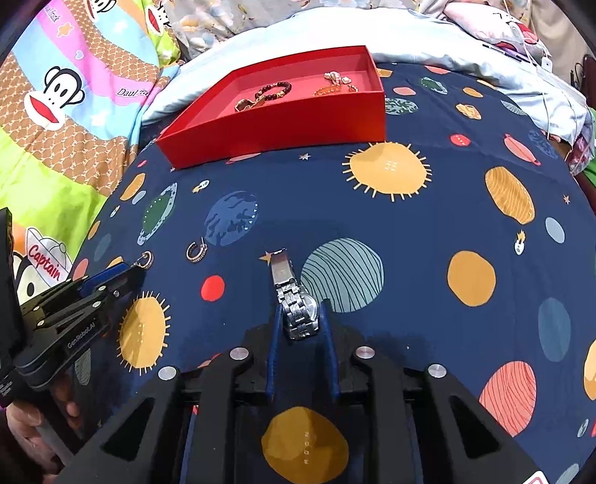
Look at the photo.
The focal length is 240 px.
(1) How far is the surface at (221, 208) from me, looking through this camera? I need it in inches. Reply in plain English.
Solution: The camera's distance to the surface at (221, 208) comes out to 7.7 inches.
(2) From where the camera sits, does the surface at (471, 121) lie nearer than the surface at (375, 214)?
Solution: no
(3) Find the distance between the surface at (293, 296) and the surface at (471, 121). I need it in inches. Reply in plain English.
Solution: The straight-line distance between the surface at (293, 296) and the surface at (471, 121) is 10.3 inches.
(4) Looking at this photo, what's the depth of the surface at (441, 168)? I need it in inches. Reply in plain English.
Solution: The surface at (441, 168) appears at a camera distance of 6.2 inches.
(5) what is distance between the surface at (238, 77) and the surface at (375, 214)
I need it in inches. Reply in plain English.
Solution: The 3D distance between the surface at (238, 77) and the surface at (375, 214) comes to 15.0 inches.
